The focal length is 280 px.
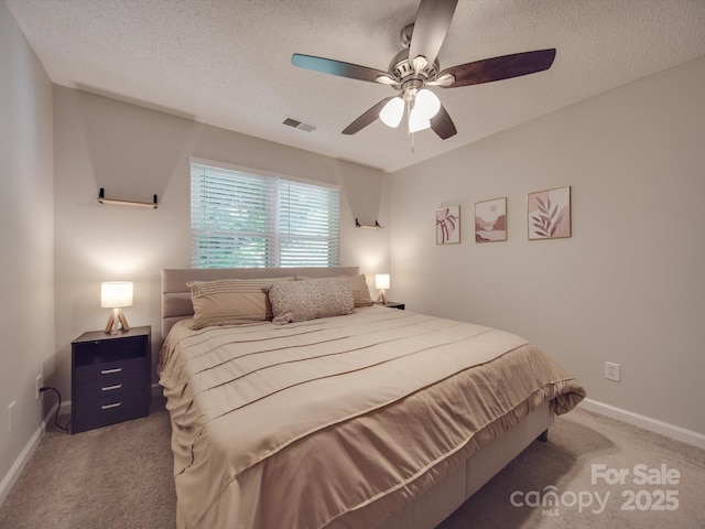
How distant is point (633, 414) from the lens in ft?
7.01

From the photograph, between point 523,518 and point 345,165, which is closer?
point 523,518

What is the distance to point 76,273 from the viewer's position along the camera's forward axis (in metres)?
2.31

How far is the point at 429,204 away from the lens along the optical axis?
3.76 m

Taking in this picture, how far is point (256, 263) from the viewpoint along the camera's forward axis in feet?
10.4

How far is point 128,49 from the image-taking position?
6.08ft

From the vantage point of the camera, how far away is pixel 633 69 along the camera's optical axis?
202 cm

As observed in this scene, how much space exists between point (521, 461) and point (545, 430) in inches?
11.5

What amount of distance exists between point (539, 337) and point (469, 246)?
1.17m

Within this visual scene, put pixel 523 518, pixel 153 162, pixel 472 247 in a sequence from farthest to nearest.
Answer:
1. pixel 472 247
2. pixel 153 162
3. pixel 523 518

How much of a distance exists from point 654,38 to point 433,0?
168 centimetres

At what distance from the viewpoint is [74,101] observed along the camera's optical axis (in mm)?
2295

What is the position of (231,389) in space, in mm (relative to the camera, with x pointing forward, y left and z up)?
(1110, 478, -496)

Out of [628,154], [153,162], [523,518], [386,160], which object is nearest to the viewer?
[523,518]

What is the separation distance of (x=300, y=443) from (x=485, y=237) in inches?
115

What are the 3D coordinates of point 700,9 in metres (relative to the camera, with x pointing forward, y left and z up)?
(1.54, -1.91, 1.40)

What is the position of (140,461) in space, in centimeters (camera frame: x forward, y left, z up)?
(171, 129, -120)

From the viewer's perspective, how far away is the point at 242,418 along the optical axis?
2.97 ft

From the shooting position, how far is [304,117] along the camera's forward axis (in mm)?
2703

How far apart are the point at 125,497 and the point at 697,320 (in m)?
3.64

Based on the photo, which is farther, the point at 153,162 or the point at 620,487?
the point at 153,162

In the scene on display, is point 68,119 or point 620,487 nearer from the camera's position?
point 620,487

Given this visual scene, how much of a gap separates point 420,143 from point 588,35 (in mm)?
1729
